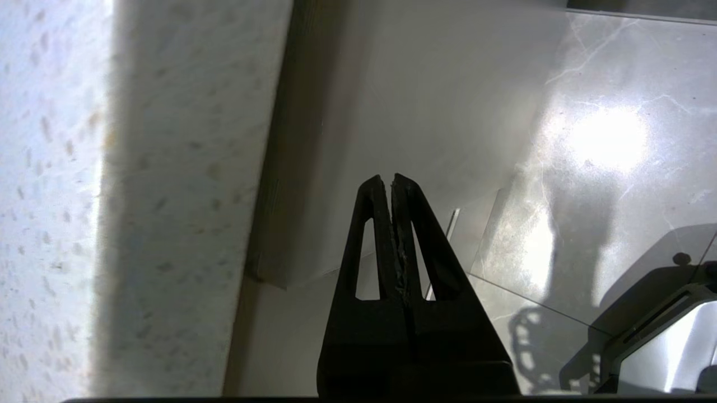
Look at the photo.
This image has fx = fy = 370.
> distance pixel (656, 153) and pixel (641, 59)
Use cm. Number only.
18.0
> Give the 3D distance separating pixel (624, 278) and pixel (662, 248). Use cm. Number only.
8.7
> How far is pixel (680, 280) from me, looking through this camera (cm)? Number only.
66.3
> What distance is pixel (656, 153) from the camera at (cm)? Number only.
67.6
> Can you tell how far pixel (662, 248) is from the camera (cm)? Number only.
68.4
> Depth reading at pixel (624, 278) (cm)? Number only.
72.3
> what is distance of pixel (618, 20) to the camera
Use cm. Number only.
68.1
